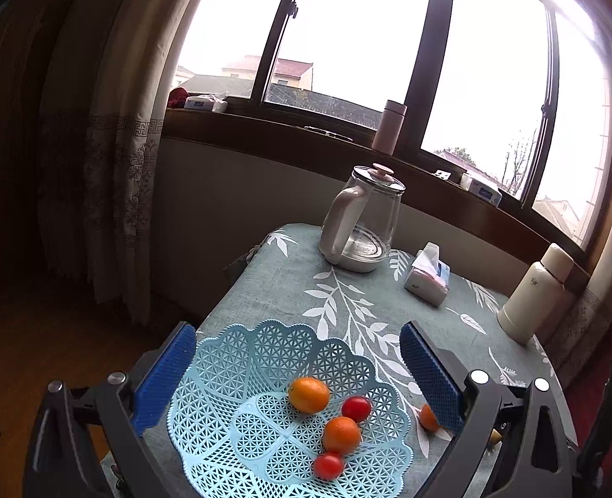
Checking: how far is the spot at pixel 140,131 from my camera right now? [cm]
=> That's 62.0cm.
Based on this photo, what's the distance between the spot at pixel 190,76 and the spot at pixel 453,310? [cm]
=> It's about 117.2cm.
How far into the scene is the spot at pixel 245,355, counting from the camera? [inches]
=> I'd estimate 9.3in.
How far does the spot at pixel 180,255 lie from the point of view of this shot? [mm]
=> 947mm from the camera.
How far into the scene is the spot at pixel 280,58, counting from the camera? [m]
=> Depth: 0.731m.
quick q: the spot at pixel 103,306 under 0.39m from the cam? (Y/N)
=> N.
